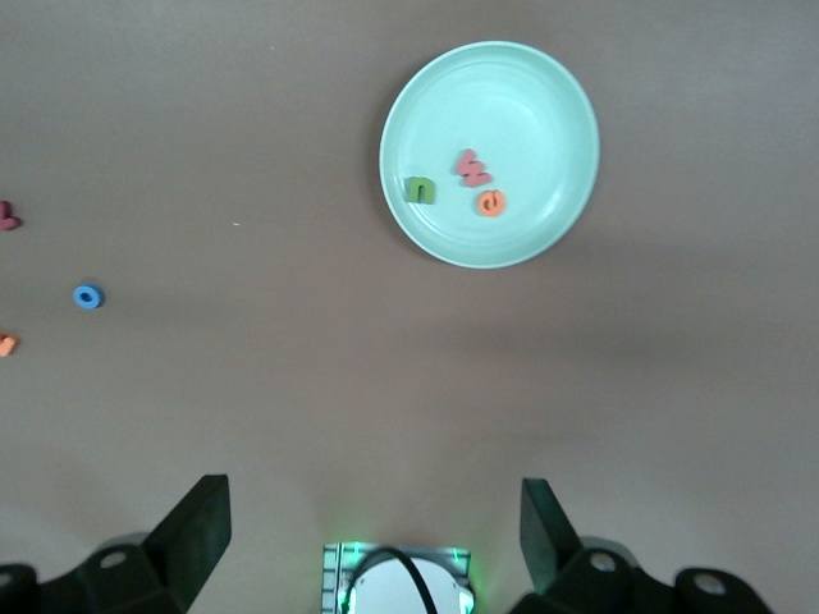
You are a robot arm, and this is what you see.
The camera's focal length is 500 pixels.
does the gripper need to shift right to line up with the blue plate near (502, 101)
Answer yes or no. Yes.
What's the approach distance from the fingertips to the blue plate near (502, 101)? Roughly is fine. 31 cm.
